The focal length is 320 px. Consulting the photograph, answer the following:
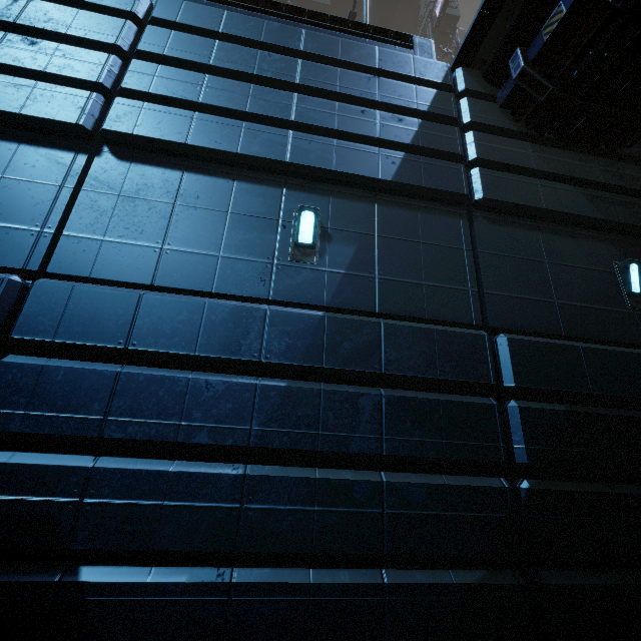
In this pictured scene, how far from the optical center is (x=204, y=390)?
359 cm

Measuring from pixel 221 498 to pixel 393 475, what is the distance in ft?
6.14

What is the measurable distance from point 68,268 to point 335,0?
3819cm

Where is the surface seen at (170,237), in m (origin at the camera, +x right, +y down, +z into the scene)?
(-2.07, -1.14, 4.42)

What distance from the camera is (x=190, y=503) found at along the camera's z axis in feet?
10.5

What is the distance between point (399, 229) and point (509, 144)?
122 inches

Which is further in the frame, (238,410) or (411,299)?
(411,299)

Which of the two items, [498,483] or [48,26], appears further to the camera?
[48,26]

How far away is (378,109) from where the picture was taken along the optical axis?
19.5 feet

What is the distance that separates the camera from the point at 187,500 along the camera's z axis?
3189 mm

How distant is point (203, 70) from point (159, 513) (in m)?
6.63

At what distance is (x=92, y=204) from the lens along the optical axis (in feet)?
14.5

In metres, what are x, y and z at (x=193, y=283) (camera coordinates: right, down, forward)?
(-1.68, -0.48, 4.24)

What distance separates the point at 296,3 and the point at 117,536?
40.4m

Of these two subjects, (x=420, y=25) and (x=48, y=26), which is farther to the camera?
(x=420, y=25)

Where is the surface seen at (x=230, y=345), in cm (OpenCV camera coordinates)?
(-107, 29, 382)

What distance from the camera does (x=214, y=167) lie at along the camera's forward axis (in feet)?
16.3

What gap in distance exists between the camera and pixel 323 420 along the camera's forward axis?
3.69 meters

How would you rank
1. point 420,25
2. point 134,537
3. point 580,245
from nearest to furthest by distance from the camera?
point 134,537 → point 580,245 → point 420,25

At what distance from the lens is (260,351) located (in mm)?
3852

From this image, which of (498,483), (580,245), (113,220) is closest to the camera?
(498,483)

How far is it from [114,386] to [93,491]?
101cm

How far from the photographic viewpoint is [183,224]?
14.9 ft
